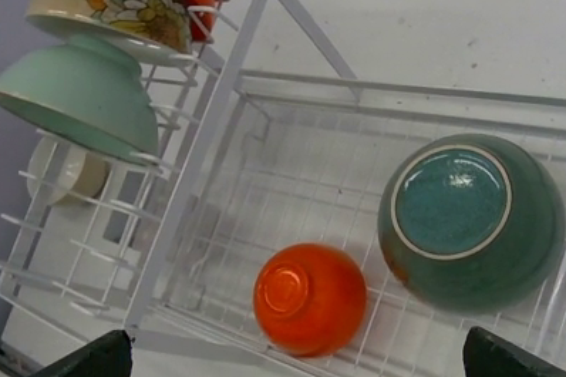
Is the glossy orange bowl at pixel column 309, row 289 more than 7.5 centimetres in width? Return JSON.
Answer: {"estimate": true}
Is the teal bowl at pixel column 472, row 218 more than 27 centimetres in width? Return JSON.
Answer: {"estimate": false}
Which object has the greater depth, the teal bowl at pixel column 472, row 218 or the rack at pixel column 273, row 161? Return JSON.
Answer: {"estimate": "rack"}
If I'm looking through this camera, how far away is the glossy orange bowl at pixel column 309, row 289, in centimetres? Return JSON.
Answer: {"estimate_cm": 49.2}
